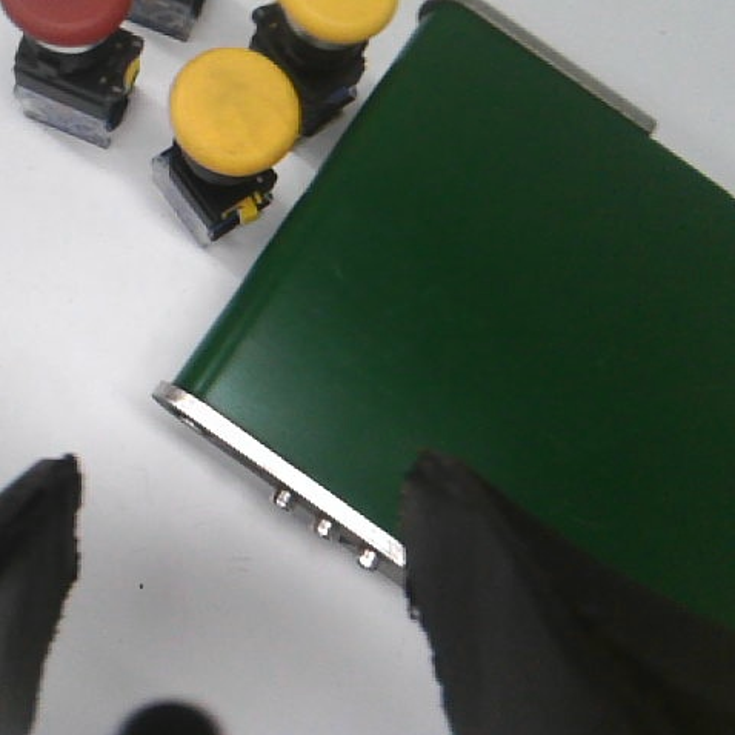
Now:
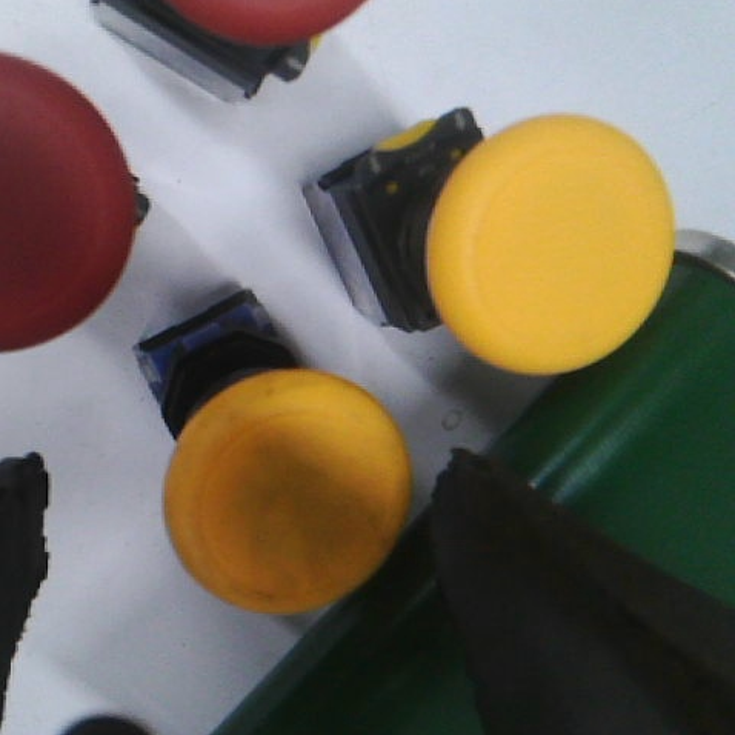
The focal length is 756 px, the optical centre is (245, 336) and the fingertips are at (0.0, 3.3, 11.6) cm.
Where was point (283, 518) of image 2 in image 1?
[230, 109]
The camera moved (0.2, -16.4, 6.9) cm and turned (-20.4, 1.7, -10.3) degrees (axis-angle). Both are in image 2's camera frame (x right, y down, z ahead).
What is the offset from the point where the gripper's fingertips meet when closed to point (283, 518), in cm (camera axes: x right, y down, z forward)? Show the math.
In image 1: (230, 109)
Lens distortion: small
Without the rotation = (230, 109) rotated by (20.4, -1.7, 10.3) degrees = (279, -235)
Disparity in y = -235 - 518 = -753 px
Pixels from centre = -235 - 336 = -571 px
Depth = (focal length * move down - pixels from centre * move ahead) / disparity = (756 * (-16.4) - (-571) * 6.9) / (-753) = (-12398.4 - (-3939.9)) / (-753) = -8458.5 / (-753) = 11.2 cm
Right of the camera = (x - centre x) * depth / focal length = (283 - 245) * 11.2 / 756 = 0.6 cm
Down from the camera = (y - centre y) * depth / focal length = (518 - 336) * 11.2 / 756 = 2.7 cm
From the fingertips = (right, down, depth) - fingertips = (0.6, 2.7, 11.2) - (0.0, 3.3, 11.6) = (0.6, -0.6, -0.4) cm
Between the fingers? yes
